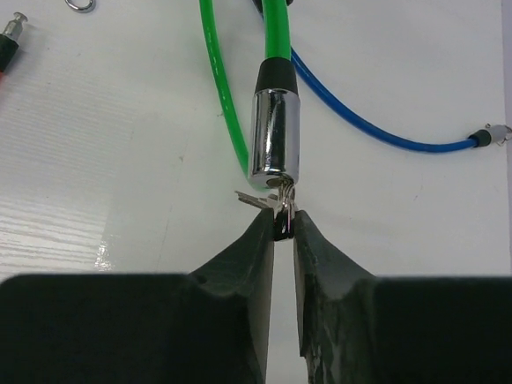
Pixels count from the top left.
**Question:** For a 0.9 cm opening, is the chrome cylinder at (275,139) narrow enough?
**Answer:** No.

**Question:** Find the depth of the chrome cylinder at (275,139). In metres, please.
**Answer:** Its depth is about 0.14 m.

